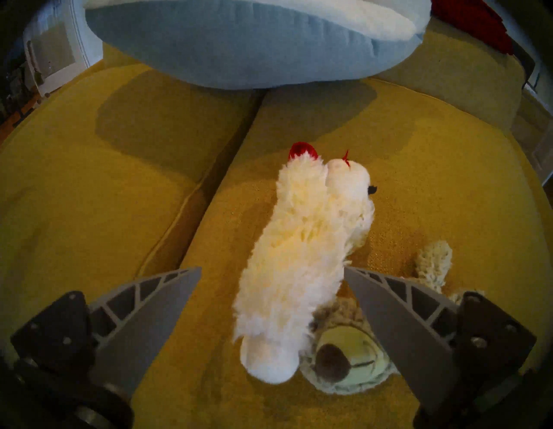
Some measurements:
Operator: Check whether the width of the fluffy white toy seen at (299,246) is under 9cm.
A) Yes
B) No
Robot: A
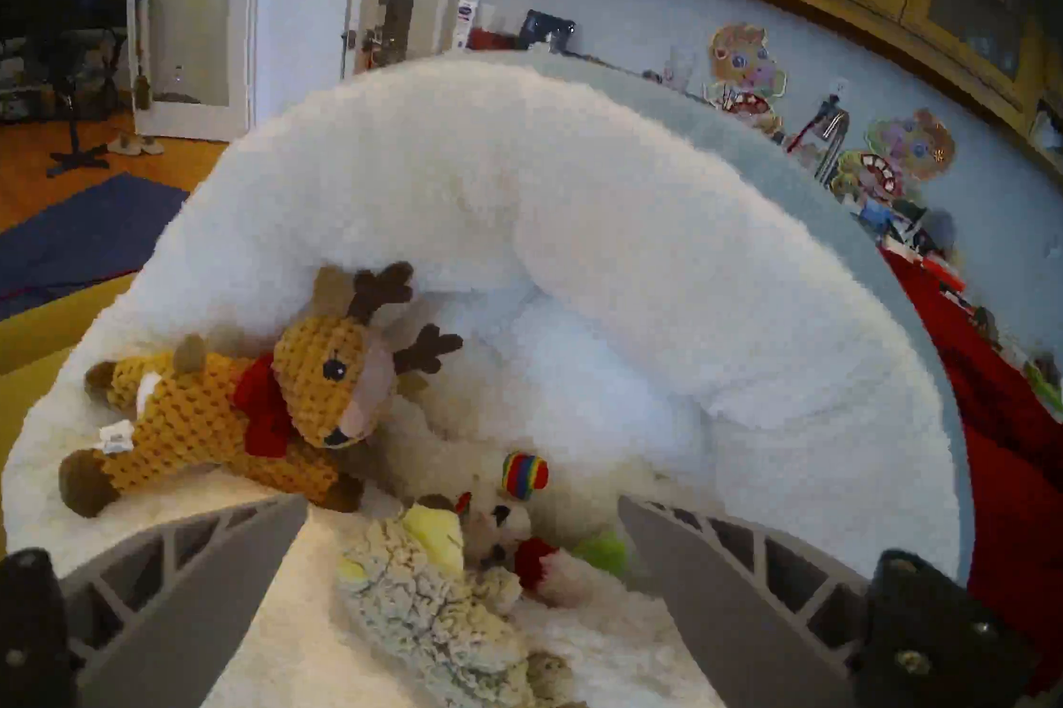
Operator: Check whether the width of the small white-and-rainbow toy seen at (521,475) is under 7.3cm.
A) Yes
B) No
Robot: A
